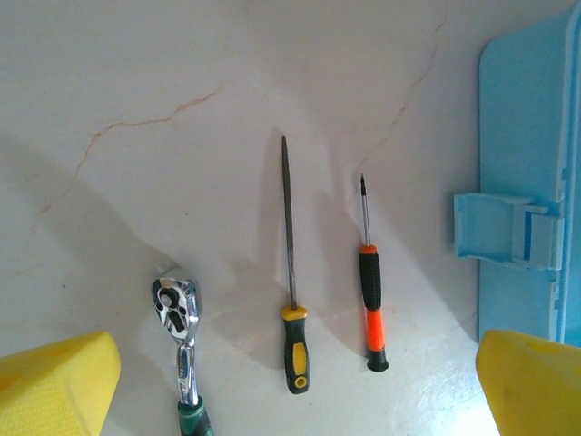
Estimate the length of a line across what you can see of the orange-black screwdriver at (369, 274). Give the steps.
Actual size ≈ 14.4 cm
Endpoints: (361, 174), (378, 371)
Size in pixels = sqrt((378 - 361)^2 + (371 - 174)^2) = 198 px
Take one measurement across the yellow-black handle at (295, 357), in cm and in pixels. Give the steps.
Actual size ≈ 5.8 cm
Endpoints: (294, 309), (297, 393)
Size in pixels = sqrt((297 - 294)^2 + (393 - 309)^2) = 84 px
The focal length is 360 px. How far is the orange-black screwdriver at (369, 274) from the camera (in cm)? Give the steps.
Distance = focal length * actual size / size in pixels = 360 * 14.4 / 198 = 26.2 cm
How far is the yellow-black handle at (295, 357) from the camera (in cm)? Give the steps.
Distance = focal length * actual size / size in pixels = 360 * 5.8 / 84 = 24.9 cm
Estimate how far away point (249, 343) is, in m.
0.24
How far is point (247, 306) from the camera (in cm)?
23.4
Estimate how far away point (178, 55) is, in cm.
19.4
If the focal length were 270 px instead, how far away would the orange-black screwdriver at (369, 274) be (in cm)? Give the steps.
Distance = focal length * actual size / size in pixels = 270 * 14.4 / 198 = 19.6 cm
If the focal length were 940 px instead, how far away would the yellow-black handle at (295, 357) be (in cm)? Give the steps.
Distance = focal length * actual size / size in pixels = 940 * 5.8 / 84 = 64.9 cm
